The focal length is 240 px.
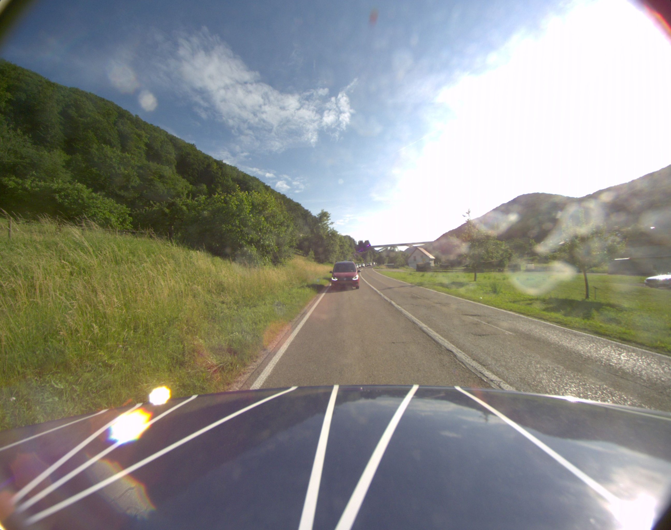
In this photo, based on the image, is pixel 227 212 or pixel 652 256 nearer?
pixel 227 212

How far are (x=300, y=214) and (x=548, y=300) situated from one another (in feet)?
228

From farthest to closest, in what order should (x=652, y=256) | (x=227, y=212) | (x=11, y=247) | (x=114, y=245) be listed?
(x=652, y=256)
(x=227, y=212)
(x=114, y=245)
(x=11, y=247)

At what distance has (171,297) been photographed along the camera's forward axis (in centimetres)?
572

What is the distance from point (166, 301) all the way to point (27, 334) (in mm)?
2140

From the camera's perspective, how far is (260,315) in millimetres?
7180

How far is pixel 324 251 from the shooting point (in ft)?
181

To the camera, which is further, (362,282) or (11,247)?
(362,282)

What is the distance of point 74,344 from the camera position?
325 centimetres

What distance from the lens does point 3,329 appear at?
3325 millimetres

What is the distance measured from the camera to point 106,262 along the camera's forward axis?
7.47m

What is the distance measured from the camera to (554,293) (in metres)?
14.9

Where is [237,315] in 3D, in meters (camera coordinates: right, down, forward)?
(-3.20, 1.54, 7.57)

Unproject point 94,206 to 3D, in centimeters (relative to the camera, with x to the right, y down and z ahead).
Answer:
(-2002, -502, 1949)

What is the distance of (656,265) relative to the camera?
29230 millimetres

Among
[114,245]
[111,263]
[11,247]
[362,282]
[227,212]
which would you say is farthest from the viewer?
[362,282]

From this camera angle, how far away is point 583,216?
39.3ft

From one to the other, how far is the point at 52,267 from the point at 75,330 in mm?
3067

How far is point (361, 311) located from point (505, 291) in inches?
451

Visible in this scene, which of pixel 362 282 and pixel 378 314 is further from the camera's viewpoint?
pixel 362 282

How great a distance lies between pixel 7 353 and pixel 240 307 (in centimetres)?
513

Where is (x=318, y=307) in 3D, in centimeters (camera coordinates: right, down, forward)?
(-73, 160, 941)

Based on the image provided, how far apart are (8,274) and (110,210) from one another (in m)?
21.8
